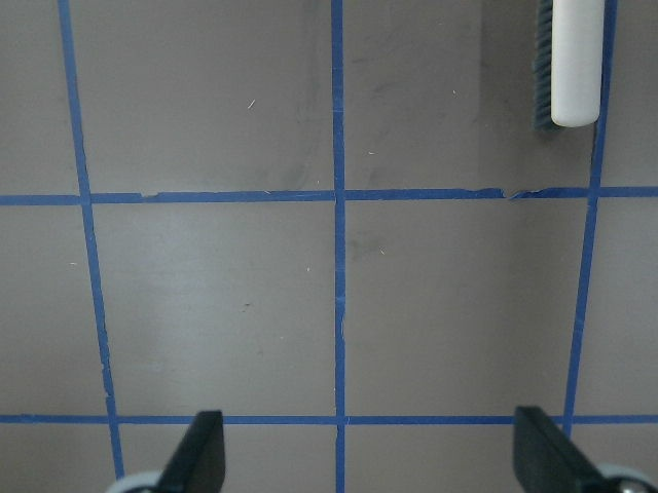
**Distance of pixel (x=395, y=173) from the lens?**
449 millimetres or so.

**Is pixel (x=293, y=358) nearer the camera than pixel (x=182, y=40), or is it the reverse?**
Pretty sure it's pixel (x=182, y=40).

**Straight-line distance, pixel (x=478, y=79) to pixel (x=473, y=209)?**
approx 117 millimetres

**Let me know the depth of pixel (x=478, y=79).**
That's 428 millimetres.

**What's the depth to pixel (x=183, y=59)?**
Pixel (x=183, y=59) sits about 431 millimetres away.

